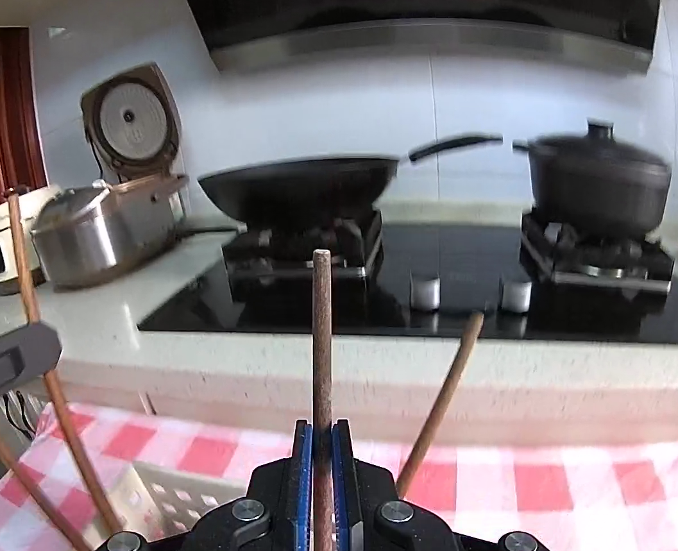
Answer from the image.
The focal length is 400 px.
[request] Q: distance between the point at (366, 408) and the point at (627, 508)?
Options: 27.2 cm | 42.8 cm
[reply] 27.2 cm
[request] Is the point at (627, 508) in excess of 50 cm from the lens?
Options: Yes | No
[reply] No
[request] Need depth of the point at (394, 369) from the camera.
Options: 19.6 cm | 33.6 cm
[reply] 33.6 cm
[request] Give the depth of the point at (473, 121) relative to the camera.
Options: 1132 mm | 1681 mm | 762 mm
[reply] 762 mm
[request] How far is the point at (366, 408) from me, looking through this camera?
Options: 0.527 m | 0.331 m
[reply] 0.331 m
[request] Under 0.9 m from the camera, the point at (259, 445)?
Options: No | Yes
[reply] Yes
